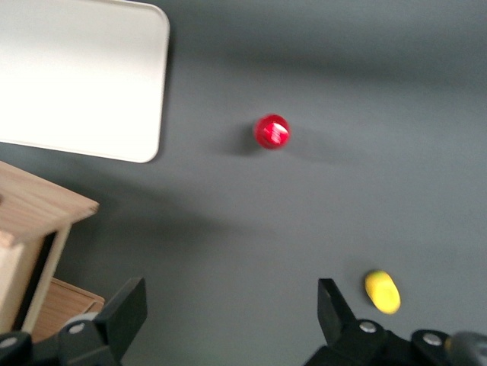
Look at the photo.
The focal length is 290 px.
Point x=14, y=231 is 29.4 cm above the table.
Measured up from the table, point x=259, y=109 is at 0.0 cm.
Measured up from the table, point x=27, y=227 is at 28.0 cm.
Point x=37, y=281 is 22.8 cm above the table.
